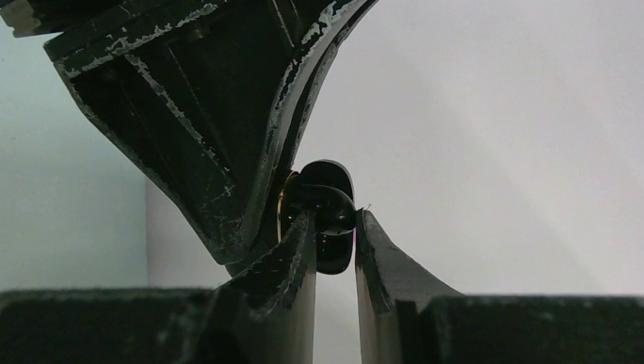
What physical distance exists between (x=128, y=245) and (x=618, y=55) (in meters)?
0.691

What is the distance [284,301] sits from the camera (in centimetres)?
6.8

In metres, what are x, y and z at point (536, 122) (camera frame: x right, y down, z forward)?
(0.280, -0.078, 0.514)

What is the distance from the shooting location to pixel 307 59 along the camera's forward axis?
98 millimetres

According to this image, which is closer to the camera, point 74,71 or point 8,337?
point 8,337

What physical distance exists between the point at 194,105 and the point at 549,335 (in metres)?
0.109

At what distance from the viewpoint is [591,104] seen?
50.2 centimetres

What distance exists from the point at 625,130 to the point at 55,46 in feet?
1.951

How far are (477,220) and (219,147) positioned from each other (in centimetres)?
46.1

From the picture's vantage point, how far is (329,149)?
0.572 metres

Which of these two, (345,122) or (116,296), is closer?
(116,296)

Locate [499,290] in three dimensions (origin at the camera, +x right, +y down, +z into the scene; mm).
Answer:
(224, 136, 504)

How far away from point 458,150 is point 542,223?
13.9 cm

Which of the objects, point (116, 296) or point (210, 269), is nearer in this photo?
point (116, 296)

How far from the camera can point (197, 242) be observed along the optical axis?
1.939ft

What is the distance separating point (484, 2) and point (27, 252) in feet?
2.028

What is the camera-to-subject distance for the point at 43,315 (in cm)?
3.5

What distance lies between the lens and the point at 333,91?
1.897ft

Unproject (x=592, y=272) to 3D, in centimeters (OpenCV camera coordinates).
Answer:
(33.2, 11.1, 48.3)

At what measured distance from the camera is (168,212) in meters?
0.601

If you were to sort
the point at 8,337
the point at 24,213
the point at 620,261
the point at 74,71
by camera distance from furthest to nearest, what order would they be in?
the point at 620,261, the point at 24,213, the point at 74,71, the point at 8,337

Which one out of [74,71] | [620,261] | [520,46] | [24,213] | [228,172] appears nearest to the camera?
[74,71]

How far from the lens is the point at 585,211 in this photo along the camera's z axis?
49.1 cm
